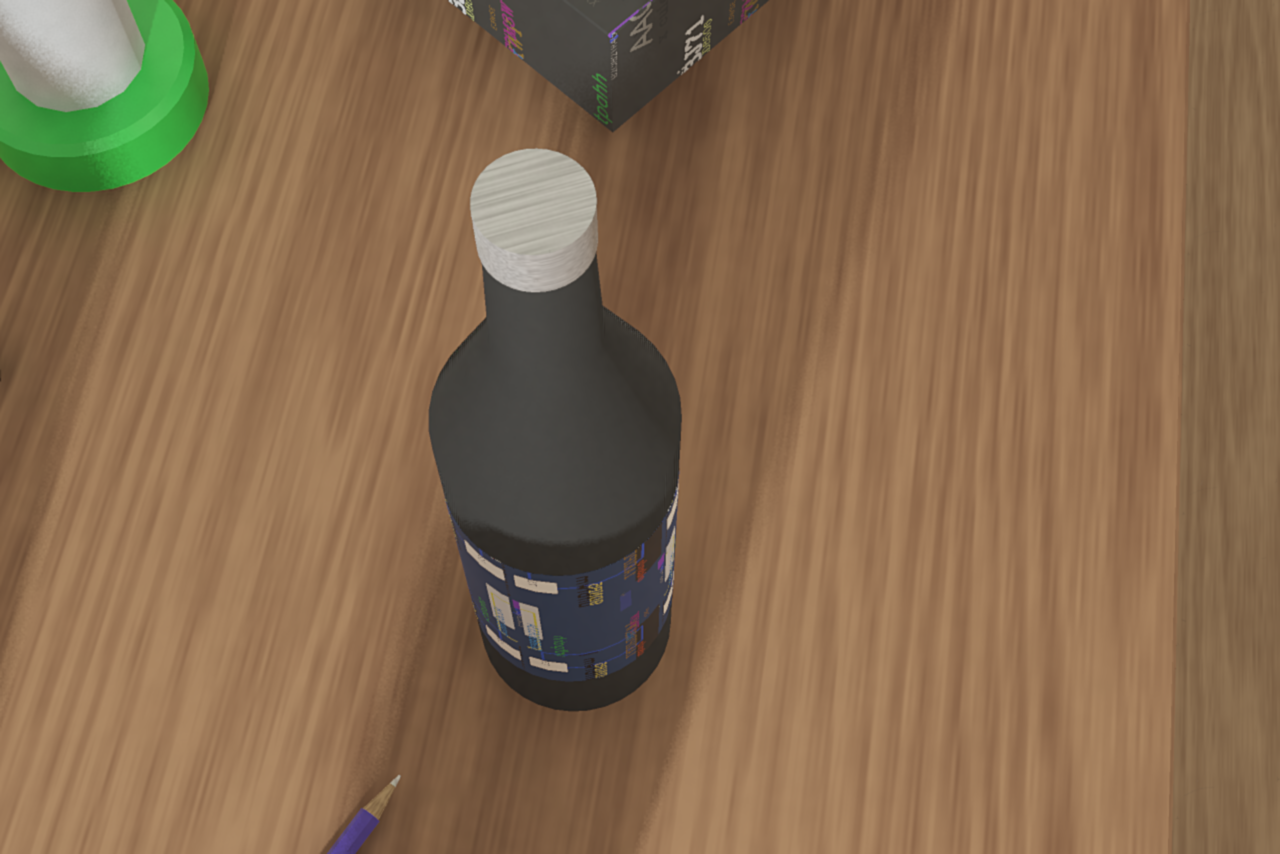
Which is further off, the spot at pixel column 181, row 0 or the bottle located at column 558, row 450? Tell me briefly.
The spot at pixel column 181, row 0.
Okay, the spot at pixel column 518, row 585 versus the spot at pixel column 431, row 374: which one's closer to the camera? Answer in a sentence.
Pretty sure it's the spot at pixel column 518, row 585.
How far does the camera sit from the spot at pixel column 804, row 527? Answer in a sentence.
The camera is 685 millimetres from the spot at pixel column 804, row 527.
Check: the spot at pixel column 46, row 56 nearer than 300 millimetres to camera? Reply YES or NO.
NO
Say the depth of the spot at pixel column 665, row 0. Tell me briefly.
Depth: 723 millimetres.
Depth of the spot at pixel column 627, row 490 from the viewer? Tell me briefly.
Close to 482 millimetres.
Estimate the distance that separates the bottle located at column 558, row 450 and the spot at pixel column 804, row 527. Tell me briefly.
Roughly 242 millimetres in a straight line.
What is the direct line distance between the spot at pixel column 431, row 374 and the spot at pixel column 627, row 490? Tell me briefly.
Straight line: 252 millimetres.
